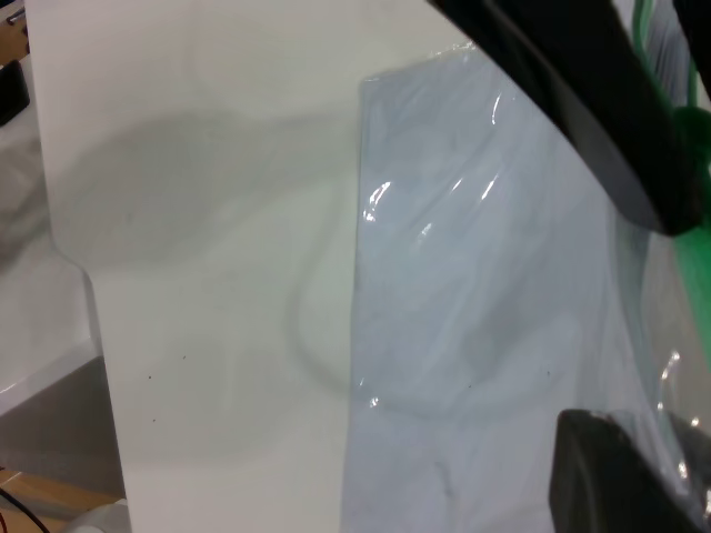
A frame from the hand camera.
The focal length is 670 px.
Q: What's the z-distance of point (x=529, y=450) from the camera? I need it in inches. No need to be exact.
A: 10 in from the camera.
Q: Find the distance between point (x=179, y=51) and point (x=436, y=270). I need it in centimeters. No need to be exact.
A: Somewhere around 30 cm.
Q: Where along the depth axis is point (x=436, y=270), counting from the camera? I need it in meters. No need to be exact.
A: 0.32 m or so.
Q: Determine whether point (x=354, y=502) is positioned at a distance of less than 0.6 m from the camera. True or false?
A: True
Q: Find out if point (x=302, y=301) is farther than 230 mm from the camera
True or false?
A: True
